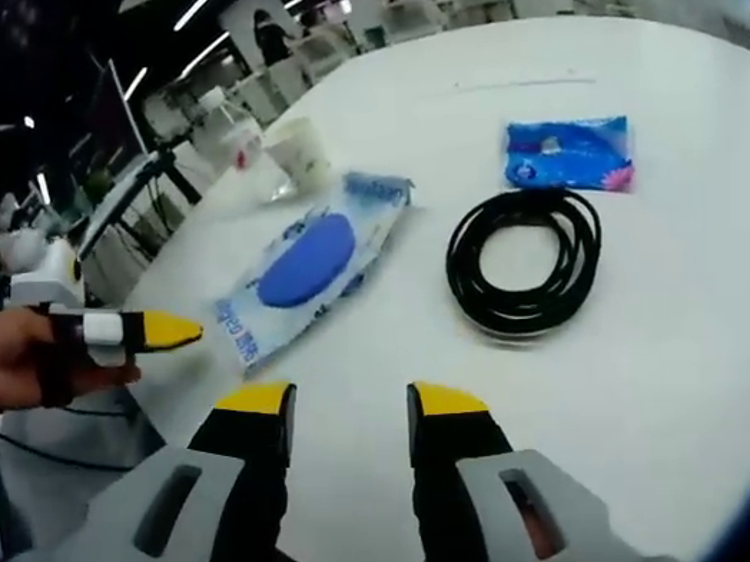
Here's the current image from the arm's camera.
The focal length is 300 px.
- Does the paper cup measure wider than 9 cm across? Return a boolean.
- false
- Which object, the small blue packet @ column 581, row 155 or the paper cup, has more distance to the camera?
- the paper cup
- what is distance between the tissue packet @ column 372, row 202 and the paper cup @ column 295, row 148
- 12.2 cm
